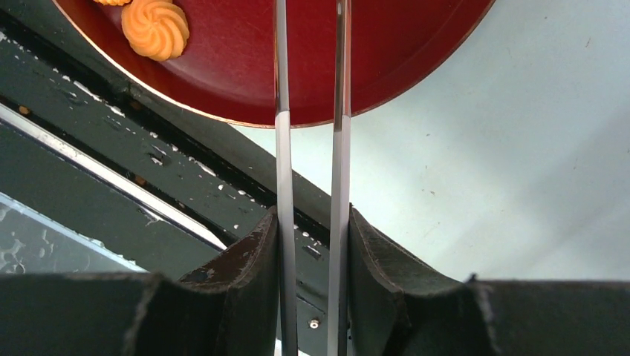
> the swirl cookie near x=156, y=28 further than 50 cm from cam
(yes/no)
No.
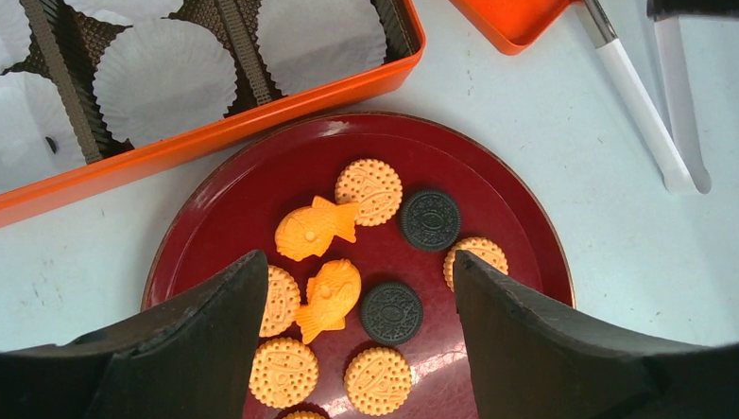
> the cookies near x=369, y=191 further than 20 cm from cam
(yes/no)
Yes.
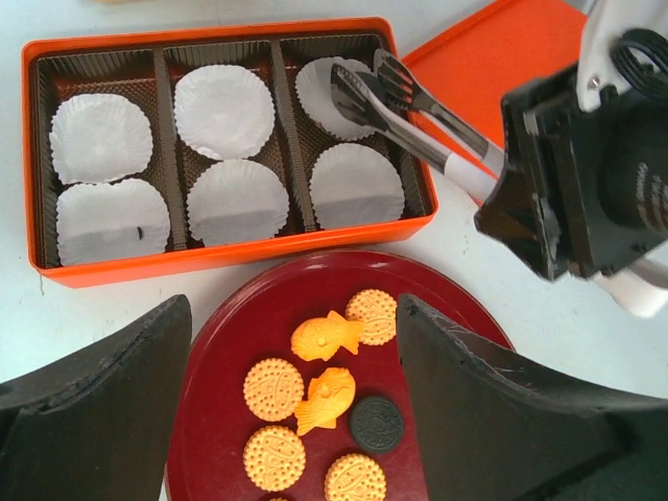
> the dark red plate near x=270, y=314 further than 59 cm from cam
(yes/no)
No.
